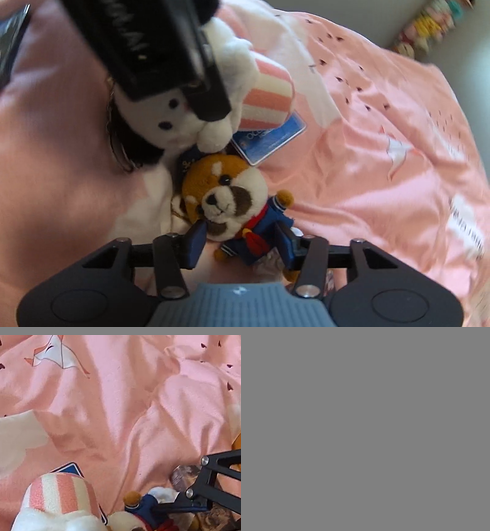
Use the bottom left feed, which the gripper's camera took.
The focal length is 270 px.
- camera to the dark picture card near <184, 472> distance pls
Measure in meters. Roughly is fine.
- Looks like 0.31 m.
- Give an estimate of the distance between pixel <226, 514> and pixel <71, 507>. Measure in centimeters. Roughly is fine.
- Best guess: 22 cm.
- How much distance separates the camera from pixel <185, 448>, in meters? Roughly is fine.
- Roughly 0.33 m from the viewpoint.
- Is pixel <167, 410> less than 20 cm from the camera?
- no
